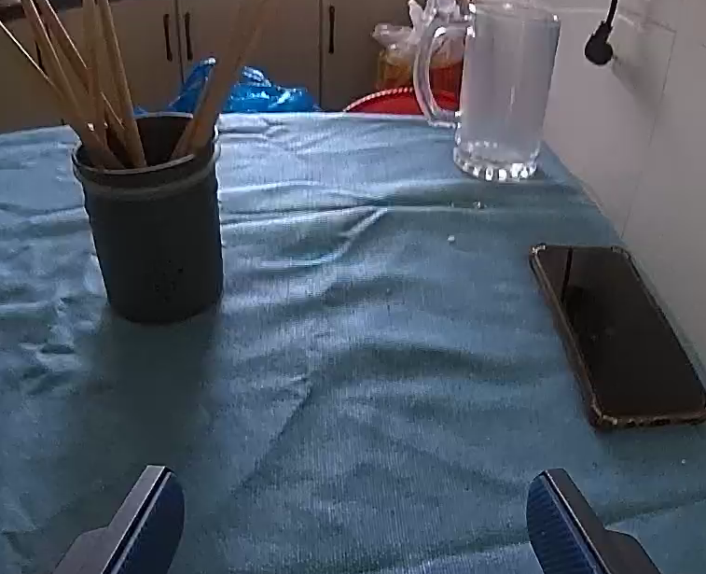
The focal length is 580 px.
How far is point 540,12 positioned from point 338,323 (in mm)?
347

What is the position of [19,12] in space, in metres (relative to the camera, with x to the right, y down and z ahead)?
(-0.903, -0.762, 1.237)

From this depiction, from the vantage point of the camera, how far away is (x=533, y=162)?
51.1 centimetres

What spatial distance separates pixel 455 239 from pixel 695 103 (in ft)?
1.049

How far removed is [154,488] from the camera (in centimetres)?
10.0

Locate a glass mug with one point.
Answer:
[501, 99]

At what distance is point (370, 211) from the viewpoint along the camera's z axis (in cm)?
43.4

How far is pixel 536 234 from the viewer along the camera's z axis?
0.425 metres

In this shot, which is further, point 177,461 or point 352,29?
point 352,29

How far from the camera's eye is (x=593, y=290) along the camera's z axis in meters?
0.358

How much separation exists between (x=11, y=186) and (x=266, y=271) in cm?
29.6

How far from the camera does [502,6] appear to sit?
1.541 ft

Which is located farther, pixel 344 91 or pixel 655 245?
pixel 344 91

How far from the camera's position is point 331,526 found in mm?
228

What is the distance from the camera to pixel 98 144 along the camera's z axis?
29.2cm

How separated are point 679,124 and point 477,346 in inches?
15.40

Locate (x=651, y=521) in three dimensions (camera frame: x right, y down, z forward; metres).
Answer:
(0.142, 0.109, 0.228)

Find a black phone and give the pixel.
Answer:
[617, 332]

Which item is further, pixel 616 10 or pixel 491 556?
pixel 616 10
